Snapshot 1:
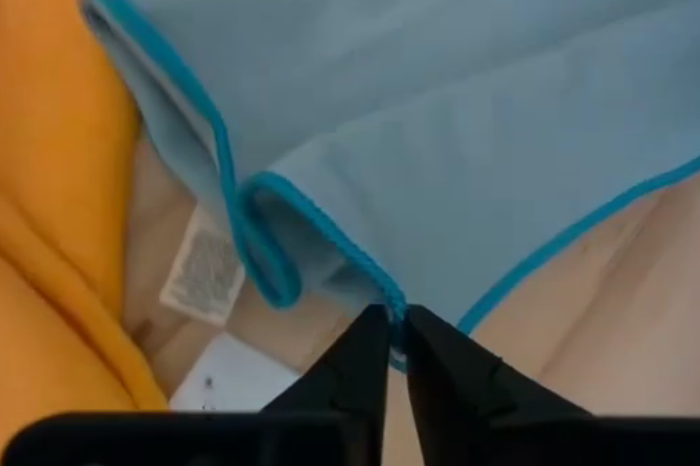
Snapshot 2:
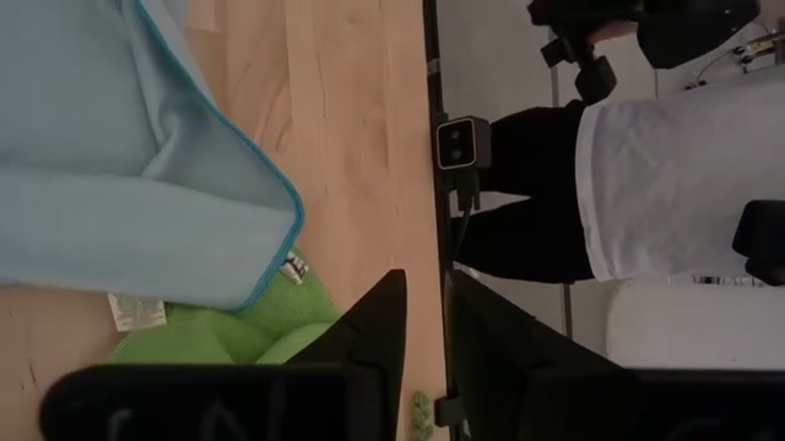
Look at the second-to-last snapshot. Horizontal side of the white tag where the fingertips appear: right
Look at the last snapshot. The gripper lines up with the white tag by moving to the left.
